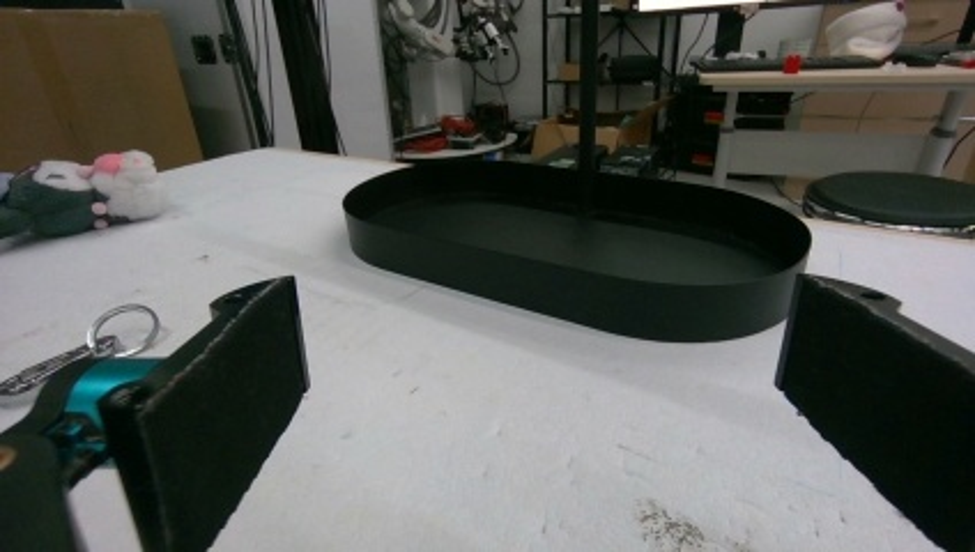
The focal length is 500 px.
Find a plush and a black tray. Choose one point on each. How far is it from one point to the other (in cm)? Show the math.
Plush: pixel (65, 198), depth ≈ 37.7 cm
Black tray: pixel (651, 258), depth ≈ 30.6 cm
Offset across the image ≈ 42.4 cm
Depth offset = 37.7 - 30.6 = 7.1 cm
Straight-line distance = √(offset across the image² + depth offset²) = √(42.4² + 7.1²) = 43.0 cm
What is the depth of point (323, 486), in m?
0.164
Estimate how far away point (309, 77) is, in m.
1.353
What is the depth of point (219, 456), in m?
0.065
